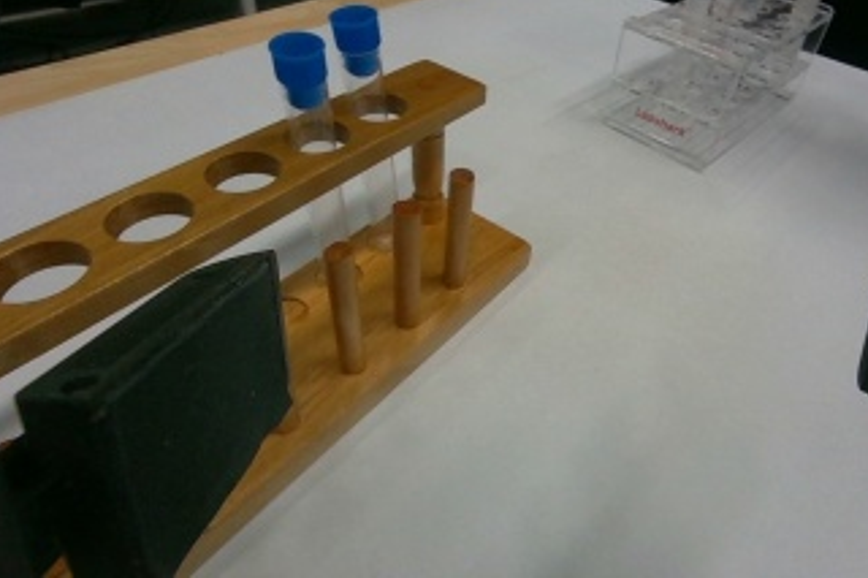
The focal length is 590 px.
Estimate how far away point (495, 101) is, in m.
0.416
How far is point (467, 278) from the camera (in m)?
0.262
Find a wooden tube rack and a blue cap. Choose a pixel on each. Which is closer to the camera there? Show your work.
Wooden tube rack: at (4, 332), depth ≈ 13.3 cm
Blue cap: at (297, 47), depth ≈ 17.8 cm
Depths: 13.3 < 17.8
Closer to the camera: wooden tube rack
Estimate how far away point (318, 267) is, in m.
0.254
